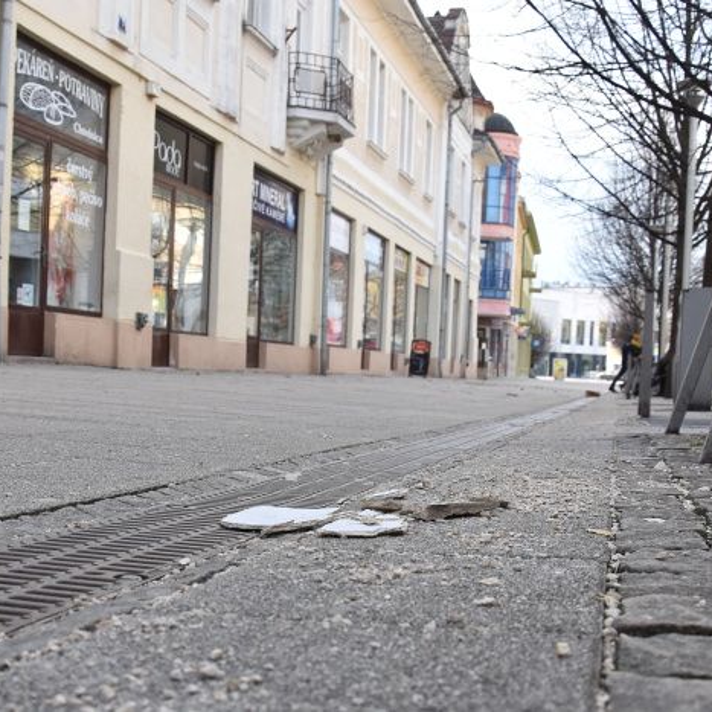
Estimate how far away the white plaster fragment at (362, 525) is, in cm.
253.6
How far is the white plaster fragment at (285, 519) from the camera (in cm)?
263.3
